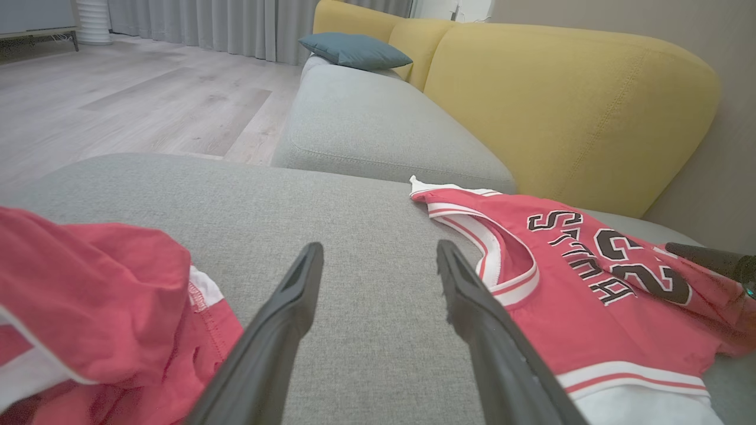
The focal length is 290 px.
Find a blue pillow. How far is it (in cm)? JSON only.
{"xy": [352, 51], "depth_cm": 145.4}
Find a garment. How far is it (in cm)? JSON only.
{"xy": [626, 314], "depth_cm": 25.5}
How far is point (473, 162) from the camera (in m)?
0.66
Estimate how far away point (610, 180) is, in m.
0.61
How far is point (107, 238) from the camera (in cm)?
14.2
